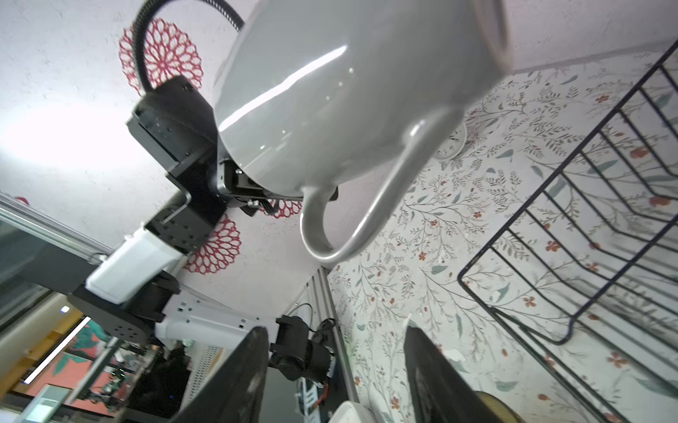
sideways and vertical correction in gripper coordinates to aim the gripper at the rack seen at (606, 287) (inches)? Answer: 11.0 to the right; 3.6 down
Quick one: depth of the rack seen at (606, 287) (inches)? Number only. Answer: 9.7
